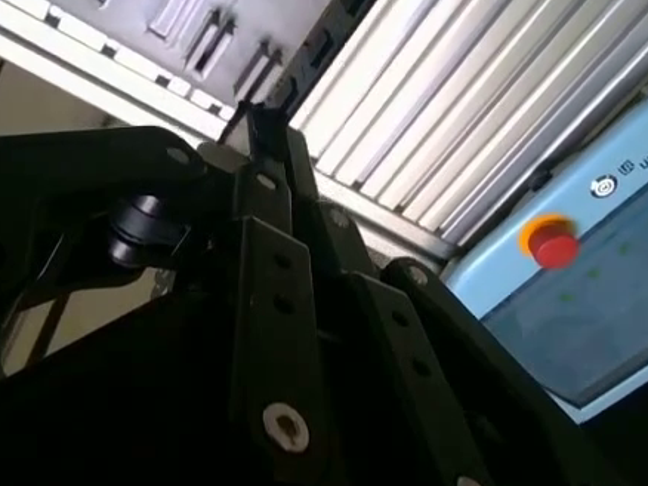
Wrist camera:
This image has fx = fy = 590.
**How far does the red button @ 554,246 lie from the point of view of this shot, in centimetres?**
About 38.1 cm.

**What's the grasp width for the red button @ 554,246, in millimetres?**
That'd be about 28 mm.

